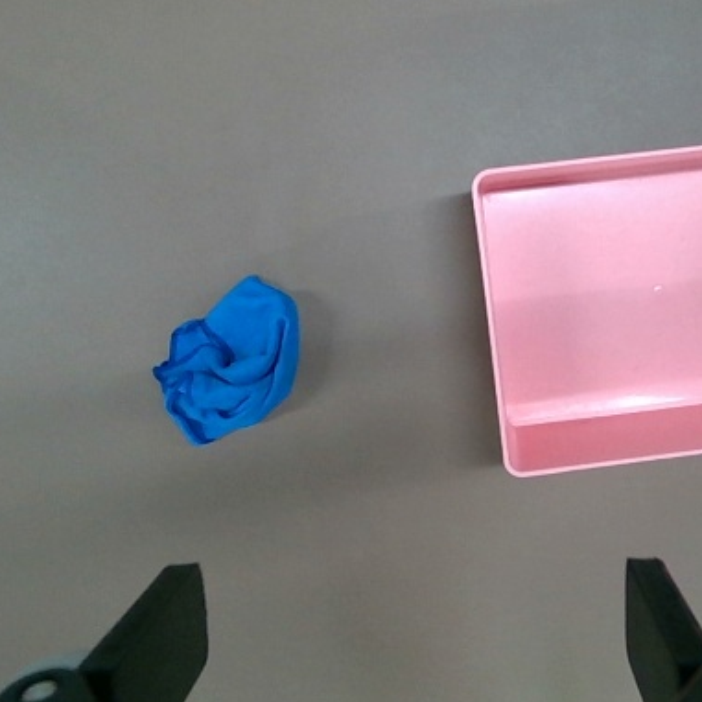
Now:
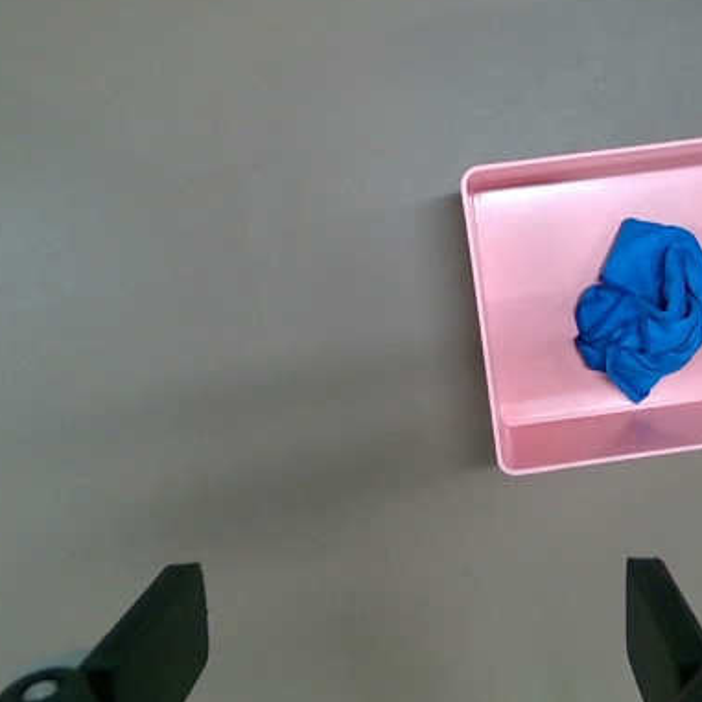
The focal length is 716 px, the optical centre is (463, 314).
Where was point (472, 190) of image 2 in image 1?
[482, 192]
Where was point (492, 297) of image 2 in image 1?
[501, 298]
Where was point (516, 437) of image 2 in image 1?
[522, 438]
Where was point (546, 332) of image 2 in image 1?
[553, 333]
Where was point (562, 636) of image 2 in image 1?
[564, 635]
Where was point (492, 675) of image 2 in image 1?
[494, 672]
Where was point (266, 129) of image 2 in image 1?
[276, 126]
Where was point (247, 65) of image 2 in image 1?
[258, 61]
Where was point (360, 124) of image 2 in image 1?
[370, 122]
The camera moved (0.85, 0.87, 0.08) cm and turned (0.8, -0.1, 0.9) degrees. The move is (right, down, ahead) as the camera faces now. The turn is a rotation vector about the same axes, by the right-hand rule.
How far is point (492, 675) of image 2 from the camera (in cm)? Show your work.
Same point in image 1: (494, 672)
Lens distortion: small
Corrected for the turn = (494, 672) rotated by (-0.8, 0.1, -0.9) degrees = (501, 684)
Parallax in x = 501 − 492 = 9 px, too small to triangulate
Estimated depth ≈ 68.9 cm
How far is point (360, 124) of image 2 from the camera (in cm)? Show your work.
Same point in image 1: (370, 122)
Lens distortion: small
Corrected for the turn = (370, 122) rotated by (-0.8, 0.1, -0.9) degrees = (369, 134)
Parallax in y = 134 − 124 = 10 px
Pixels from centre = 134 − 314 = -180 px
Depth = (focal length × move down − pixels from centre × move ahead) / parallax = (716 × 0.87 − (-180) × 0.08) / 10 = (622.92 − (-14.4)) / 10 = 637.32 / 10 = 63.7 cm
